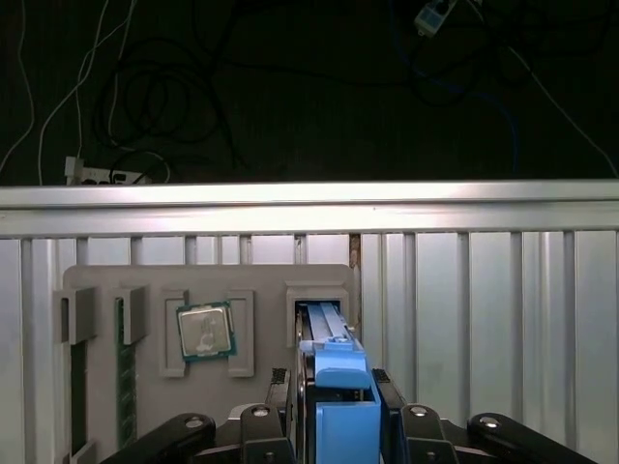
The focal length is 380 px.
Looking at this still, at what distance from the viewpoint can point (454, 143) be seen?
1.132 metres

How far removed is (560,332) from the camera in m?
0.284

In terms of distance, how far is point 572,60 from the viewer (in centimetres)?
112.9

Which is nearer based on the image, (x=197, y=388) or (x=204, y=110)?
(x=197, y=388)

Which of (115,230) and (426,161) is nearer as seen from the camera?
(115,230)

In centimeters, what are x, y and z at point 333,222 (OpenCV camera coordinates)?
(1.7, -1.0, 28.1)

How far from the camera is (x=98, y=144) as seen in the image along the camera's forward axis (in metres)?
1.115

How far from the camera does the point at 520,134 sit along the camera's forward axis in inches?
44.65

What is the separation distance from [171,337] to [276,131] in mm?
936

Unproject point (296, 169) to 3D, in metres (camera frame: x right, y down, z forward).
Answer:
(-0.039, -0.197, 1.120)

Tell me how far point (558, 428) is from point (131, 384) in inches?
12.33

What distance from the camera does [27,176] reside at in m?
1.115

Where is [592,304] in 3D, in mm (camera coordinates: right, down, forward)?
(212, 51, 284)

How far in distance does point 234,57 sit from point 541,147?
0.950 meters

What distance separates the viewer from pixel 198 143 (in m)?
1.116

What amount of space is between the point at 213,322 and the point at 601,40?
1.429 meters

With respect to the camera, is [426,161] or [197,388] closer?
[197,388]

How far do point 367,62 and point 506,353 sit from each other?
1032 mm

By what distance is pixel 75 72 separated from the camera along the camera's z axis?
1118mm

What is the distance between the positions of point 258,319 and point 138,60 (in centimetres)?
112.8

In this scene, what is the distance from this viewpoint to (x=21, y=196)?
0.276m
